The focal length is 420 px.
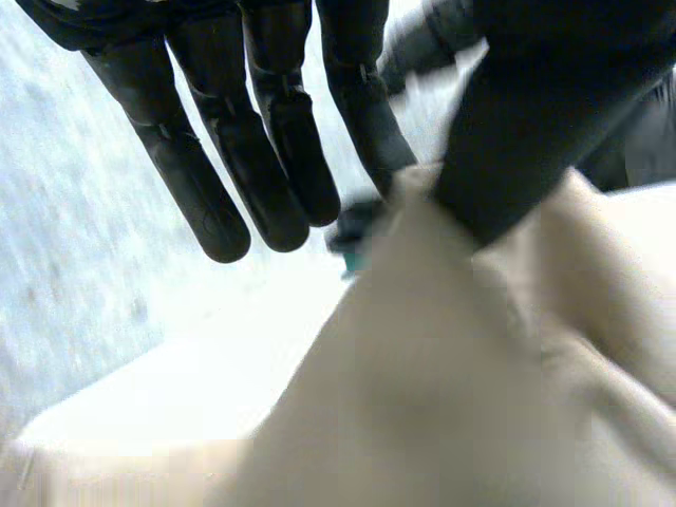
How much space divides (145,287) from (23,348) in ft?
0.550

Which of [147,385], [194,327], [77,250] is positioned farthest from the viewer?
[194,327]

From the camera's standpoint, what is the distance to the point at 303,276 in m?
0.811

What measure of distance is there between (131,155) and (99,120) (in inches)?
2.49

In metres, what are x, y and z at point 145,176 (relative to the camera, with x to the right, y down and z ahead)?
(-0.307, -0.127, 0.654)

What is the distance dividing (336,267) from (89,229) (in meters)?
0.403

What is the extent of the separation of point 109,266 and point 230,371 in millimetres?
294

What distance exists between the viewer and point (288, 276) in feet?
2.765

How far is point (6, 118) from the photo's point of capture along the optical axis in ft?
1.742

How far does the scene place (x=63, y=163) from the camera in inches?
22.52

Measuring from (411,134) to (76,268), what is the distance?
99.2 centimetres

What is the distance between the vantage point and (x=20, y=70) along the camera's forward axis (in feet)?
1.797

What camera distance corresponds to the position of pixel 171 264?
2.192ft

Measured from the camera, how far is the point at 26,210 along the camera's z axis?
0.534 metres

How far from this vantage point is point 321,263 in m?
0.877

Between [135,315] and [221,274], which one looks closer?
[135,315]

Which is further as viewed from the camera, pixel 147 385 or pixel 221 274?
pixel 221 274

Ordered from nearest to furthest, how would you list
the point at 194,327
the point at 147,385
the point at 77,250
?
the point at 147,385
the point at 77,250
the point at 194,327

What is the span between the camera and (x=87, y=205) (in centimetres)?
58.7

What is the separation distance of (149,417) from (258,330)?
19.0cm

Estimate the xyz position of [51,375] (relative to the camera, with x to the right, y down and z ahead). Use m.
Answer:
(-0.372, 0.153, 0.531)

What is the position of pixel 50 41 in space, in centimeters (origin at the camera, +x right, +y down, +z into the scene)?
(-40.6, -30.3, 57.8)
